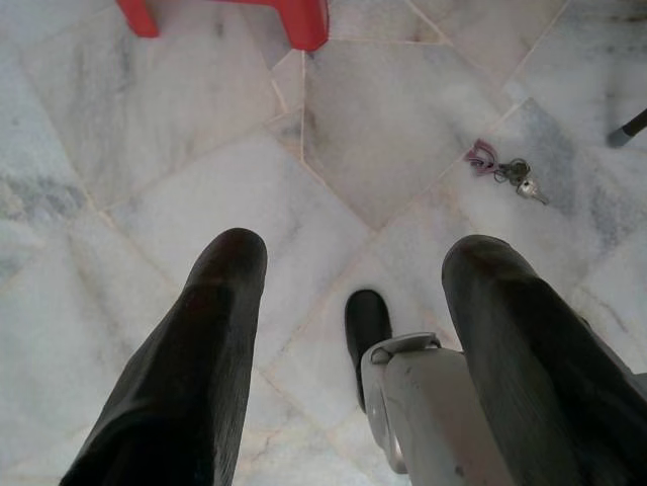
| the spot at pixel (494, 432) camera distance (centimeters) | 8 |
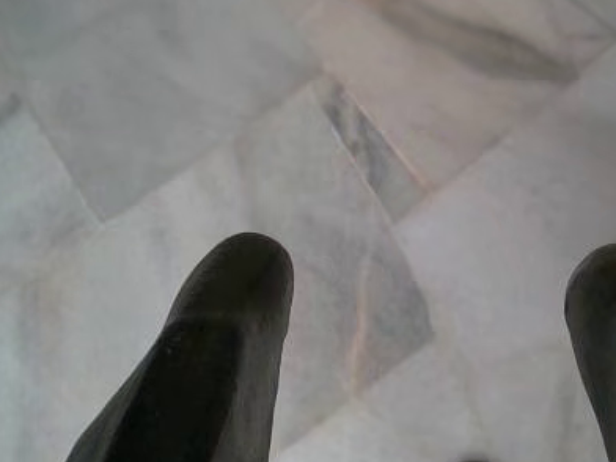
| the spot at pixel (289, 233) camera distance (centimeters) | 74 |
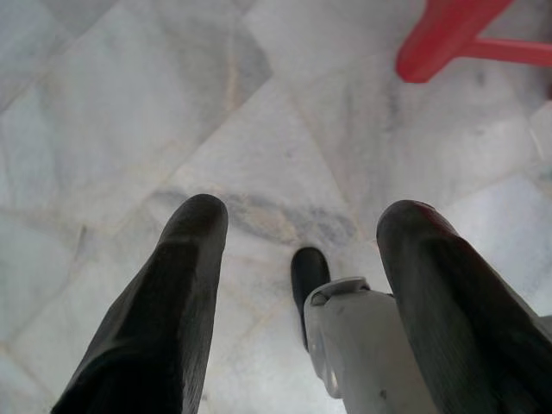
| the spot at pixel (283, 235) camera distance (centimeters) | 67 |
